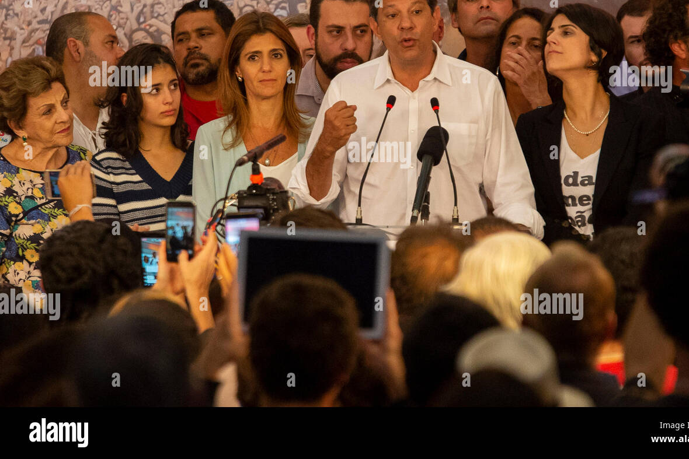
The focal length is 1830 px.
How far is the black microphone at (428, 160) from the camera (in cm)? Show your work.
Edges: (438, 125), (411, 225)
Actual size across the line of sight ≈ 37.3 cm
Apparent size = √((438 − 411)² + (225 − 125)²) = 104 px
Depth = focal length × actual size / apparent size = 1830 × 37.3 / 104 = 656.3 cm
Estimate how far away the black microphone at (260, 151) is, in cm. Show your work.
Edges: (235, 165), (286, 138)
Actual size across the line of sight ≈ 20.8 cm
Apparent size = √((286 − 235)² + (165 − 138)²) = 58 px
Depth = focal length × actual size / apparent size = 1830 × 20.8 / 58 = 656.3 cm
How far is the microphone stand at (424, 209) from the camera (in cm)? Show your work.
Edges: (428, 190), (423, 223)
Actual size across the line of sight ≈ 11.5 cm
Apparent size = √((428 − 423)² + (223 − 190)²) = 33 px
Depth = focal length × actual size / apparent size = 1830 × 11.5 / 33 = 637.7 cm
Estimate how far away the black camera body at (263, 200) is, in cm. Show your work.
Edges: (237, 200), (290, 200)
Actual size across the line of sight ≈ 18.1 cm
Apparent size = 290 − 237 = 53 px
Depth = focal length × actual size / apparent size = 1830 × 18.1 / 53 = 625.0 cm
